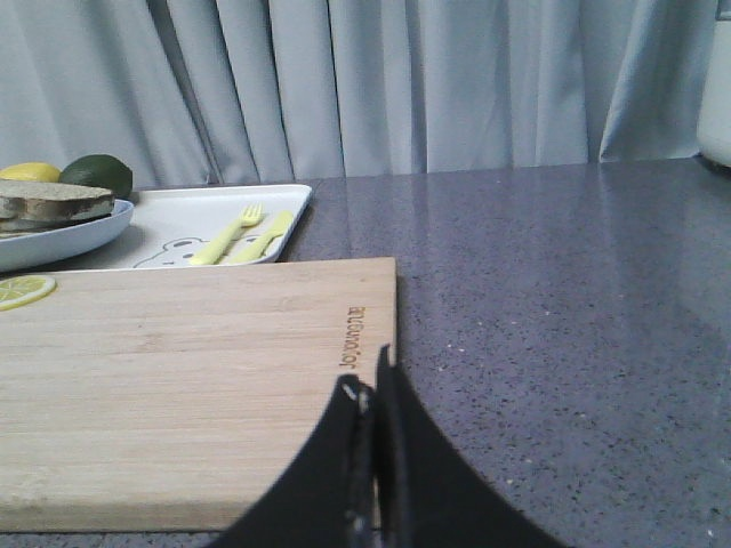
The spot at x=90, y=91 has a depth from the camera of 76.0 cm.
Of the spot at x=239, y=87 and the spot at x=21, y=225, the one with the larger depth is the spot at x=239, y=87.
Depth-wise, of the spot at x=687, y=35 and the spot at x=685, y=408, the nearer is the spot at x=685, y=408.
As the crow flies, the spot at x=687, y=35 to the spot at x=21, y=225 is 73.5 cm.
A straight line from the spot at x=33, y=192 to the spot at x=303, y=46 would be 37.2 cm long.
